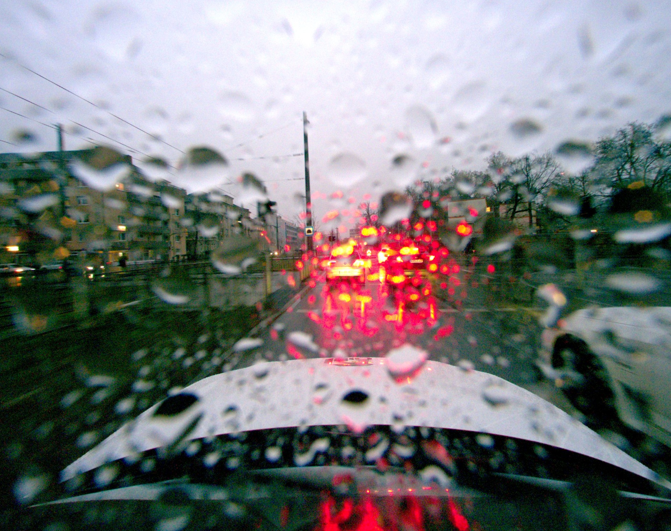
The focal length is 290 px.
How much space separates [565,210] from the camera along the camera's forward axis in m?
9.59

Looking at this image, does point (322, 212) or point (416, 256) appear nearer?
point (416, 256)

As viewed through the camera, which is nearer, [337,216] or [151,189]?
[337,216]

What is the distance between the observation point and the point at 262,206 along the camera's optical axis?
30.9ft

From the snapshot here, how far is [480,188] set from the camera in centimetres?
6699

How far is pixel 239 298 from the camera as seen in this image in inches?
290

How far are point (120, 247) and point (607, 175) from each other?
78.2 meters

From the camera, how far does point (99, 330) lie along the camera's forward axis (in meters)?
5.81

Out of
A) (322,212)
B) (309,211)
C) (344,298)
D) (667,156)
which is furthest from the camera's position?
(667,156)

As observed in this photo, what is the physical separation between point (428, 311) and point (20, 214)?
62940 mm

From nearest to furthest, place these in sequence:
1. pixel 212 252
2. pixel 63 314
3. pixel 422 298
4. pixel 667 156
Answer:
pixel 63 314 < pixel 422 298 < pixel 667 156 < pixel 212 252

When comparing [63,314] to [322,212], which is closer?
[63,314]

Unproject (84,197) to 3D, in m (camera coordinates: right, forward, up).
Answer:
(-38.30, 45.48, 10.36)

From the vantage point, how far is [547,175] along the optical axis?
46.3 meters

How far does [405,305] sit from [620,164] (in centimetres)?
5470

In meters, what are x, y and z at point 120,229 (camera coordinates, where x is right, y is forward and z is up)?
(-34.78, 48.57, 5.96)

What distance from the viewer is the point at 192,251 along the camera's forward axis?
72776mm

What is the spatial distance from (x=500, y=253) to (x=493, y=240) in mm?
1838

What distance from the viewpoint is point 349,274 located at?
12091mm

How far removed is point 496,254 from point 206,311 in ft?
106

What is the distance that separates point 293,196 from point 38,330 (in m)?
13.3

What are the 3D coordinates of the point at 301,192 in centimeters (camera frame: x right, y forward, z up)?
(-201, 1767, 438)

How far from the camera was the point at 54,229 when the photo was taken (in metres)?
45.8
